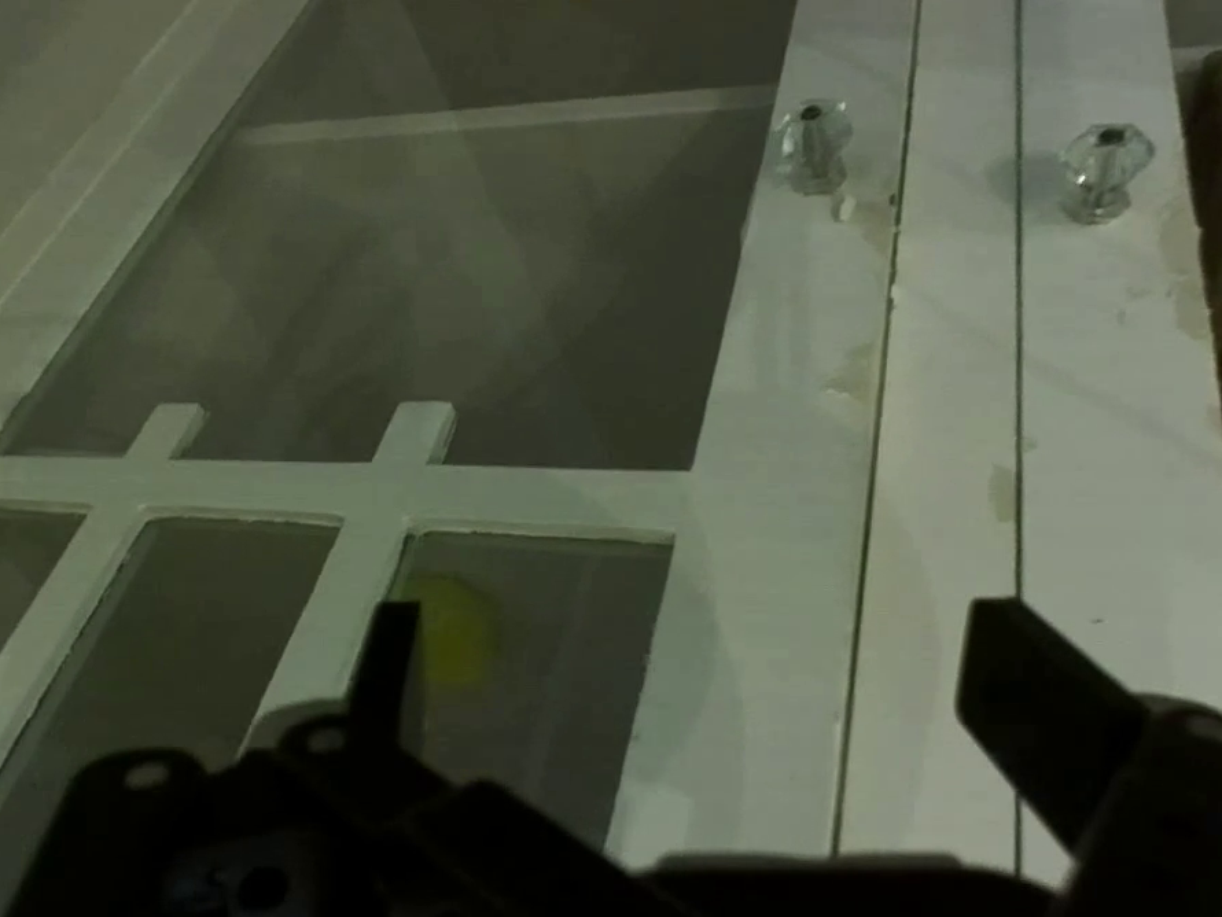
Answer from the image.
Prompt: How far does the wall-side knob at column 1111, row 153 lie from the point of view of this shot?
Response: 37.5 cm.

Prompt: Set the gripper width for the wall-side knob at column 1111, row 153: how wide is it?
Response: 2.6 cm.

